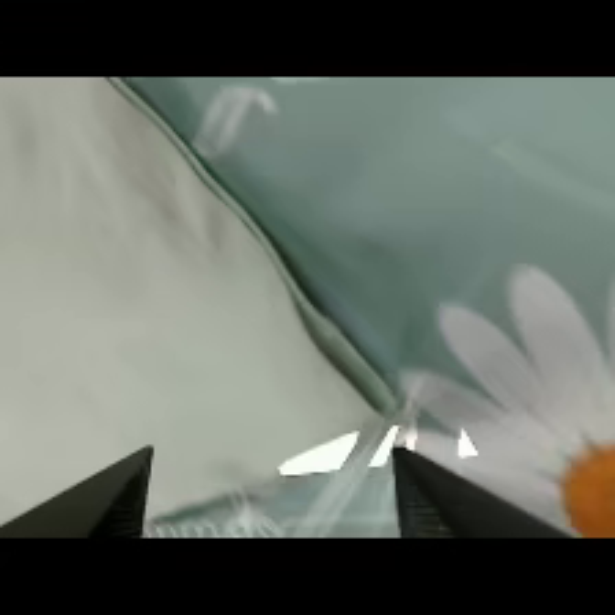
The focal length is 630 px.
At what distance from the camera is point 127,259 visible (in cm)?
20.9

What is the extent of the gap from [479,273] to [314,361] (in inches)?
2.36

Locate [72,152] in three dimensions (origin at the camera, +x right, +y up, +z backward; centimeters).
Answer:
(-6.0, 5.8, -19.3)

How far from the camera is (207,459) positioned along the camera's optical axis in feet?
0.828

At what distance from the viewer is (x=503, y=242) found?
13.7 cm

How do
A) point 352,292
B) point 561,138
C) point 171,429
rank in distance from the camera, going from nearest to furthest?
point 561,138 < point 352,292 < point 171,429

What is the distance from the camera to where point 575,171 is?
12.2cm

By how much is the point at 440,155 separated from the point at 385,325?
0.049 m

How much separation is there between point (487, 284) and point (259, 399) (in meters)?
0.093

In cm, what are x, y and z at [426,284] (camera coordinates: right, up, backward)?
(3.9, 1.4, -15.3)

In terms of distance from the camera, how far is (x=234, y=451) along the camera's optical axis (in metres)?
0.239

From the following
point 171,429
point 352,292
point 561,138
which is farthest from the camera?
point 171,429

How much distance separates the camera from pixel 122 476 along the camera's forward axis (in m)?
0.168

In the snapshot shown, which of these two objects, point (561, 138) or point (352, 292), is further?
point (352, 292)

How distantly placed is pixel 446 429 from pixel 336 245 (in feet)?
0.200

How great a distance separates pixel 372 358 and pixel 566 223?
64 mm

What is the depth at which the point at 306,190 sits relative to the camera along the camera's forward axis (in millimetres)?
156

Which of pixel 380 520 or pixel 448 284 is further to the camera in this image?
pixel 380 520

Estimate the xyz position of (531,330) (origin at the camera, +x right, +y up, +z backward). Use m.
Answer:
(0.061, 0.003, -0.146)

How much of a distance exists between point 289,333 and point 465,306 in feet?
0.181

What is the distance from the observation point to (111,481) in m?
0.164

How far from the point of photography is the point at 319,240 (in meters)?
0.163
